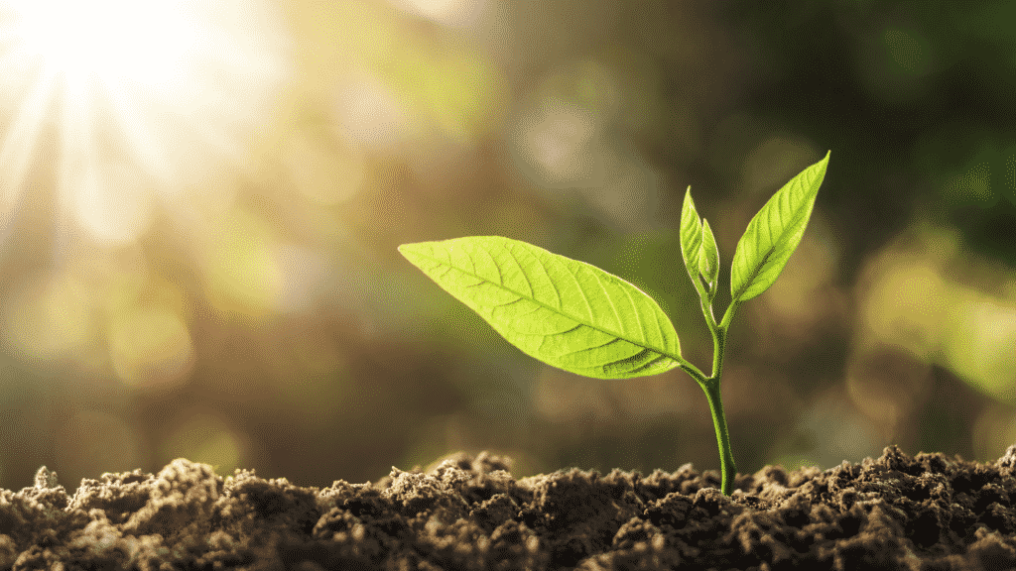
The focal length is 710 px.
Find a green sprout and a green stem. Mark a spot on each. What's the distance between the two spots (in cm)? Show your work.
Green sprout: pixel (611, 304), depth ~ 13.9 cm
Green stem: pixel (717, 399), depth ~ 14.2 cm
Difference across the image ~ 2.9 cm
Depth difference = 14.2 - 13.9 = 0.3 cm
Total distance = sqrt(difference across the image**2 + depth difference**2) = sqrt(2.9**2 + 0.3**2) = 2.9 cm
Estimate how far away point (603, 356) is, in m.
0.141
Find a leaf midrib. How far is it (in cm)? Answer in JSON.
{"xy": [556, 290], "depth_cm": 13.8}
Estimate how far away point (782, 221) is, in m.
0.140
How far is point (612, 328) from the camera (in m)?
0.139
